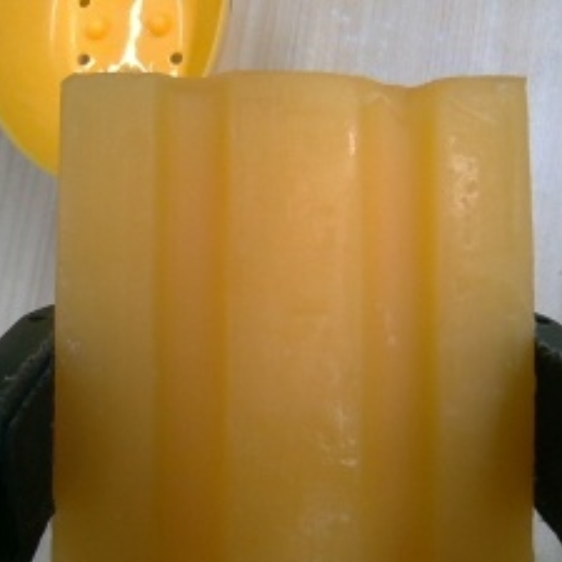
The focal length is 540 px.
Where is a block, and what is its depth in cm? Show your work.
Position in the image: (290, 338)
Edge pixels: (58, 334), (533, 334)
Size in pixels = 533 - 58 = 475 px
True size: about 6.7 cm
Depth = focal length * true size / size in pixels = 540 * 6.7 / 475 = 7.6 cm
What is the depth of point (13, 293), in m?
0.203
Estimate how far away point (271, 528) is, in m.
0.073
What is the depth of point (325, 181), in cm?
7.4
